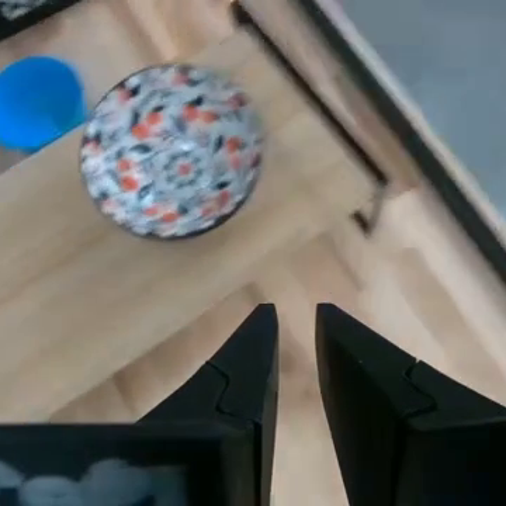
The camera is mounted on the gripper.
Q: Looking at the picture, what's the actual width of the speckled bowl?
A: I'd say 4.7 inches.
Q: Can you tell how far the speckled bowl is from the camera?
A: The depth is 13.5 inches.
